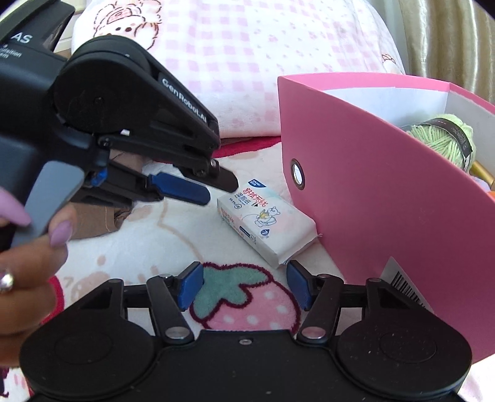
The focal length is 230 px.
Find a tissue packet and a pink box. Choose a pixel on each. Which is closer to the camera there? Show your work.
Tissue packet: at (267, 223), depth: about 16.1 cm
Pink box: at (386, 197), depth: about 8.5 cm
Comparison: 8.5 < 16.1
Closer: pink box
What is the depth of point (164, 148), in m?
0.11
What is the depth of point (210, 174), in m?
0.15
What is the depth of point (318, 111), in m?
0.12
